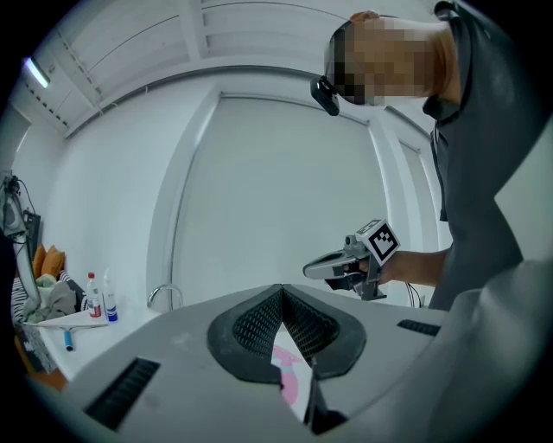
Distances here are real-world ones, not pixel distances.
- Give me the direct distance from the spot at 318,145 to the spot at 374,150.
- A straight line from the spot at 318,145 to the spot at 374,150 would be 63.9 cm long.
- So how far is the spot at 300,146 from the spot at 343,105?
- The spot at 300,146 and the spot at 343,105 are 80.0 cm apart.
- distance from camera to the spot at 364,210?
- The spot at 364,210 sits 85.7 cm from the camera.
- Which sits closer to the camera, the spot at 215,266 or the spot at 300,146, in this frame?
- Looking at the spot at 215,266 and the spot at 300,146, the camera sits closer to the spot at 215,266.
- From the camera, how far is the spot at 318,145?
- The spot at 318,145 is at a depth of 91.5 cm.
